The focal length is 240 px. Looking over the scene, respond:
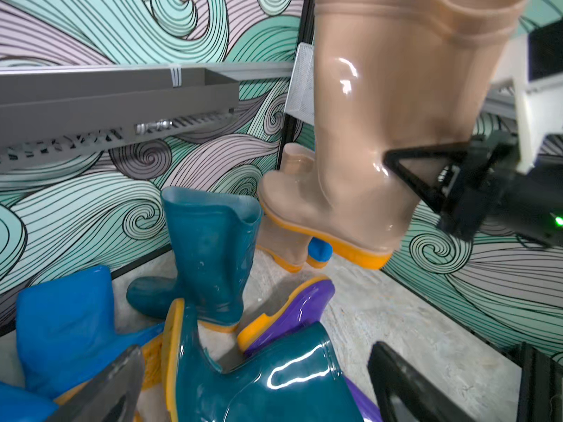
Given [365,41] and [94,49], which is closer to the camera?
[365,41]

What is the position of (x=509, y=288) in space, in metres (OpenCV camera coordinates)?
(0.495, 0.159, 0.572)

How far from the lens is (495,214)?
213 mm

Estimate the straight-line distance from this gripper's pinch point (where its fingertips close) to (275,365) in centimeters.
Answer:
32.2

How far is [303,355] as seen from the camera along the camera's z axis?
38.0 cm

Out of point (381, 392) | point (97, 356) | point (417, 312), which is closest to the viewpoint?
point (381, 392)

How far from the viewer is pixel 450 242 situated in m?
0.613

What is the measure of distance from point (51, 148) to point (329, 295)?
1.655 ft

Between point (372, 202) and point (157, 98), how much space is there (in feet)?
0.981

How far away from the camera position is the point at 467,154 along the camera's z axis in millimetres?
216

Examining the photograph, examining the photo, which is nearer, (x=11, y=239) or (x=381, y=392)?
(x=381, y=392)

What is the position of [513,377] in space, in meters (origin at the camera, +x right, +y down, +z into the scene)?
(0.451, 0.306, 0.511)

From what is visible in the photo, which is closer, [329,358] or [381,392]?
[381,392]

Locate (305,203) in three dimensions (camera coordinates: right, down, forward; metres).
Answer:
(0.030, -0.010, 0.325)

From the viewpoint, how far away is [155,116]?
1.015 ft

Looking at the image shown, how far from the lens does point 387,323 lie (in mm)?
550

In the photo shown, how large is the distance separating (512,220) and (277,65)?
1.860 feet

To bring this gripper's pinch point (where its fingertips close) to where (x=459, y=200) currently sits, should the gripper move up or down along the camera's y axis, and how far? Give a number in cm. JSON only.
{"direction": "up", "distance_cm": 6.0}

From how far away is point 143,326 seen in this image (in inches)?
17.29

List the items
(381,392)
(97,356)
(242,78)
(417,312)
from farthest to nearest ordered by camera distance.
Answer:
(417,312), (242,78), (97,356), (381,392)

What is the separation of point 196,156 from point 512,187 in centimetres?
55.7

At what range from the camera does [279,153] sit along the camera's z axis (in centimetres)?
82.6

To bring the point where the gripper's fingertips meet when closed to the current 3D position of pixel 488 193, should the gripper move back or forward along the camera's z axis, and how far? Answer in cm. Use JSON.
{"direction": "forward", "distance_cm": 10.8}

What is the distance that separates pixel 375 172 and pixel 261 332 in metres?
0.318

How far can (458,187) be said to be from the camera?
223 millimetres

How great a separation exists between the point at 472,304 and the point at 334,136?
2.024 ft

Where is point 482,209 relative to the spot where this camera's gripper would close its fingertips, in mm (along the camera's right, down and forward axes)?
(168, -53, 113)
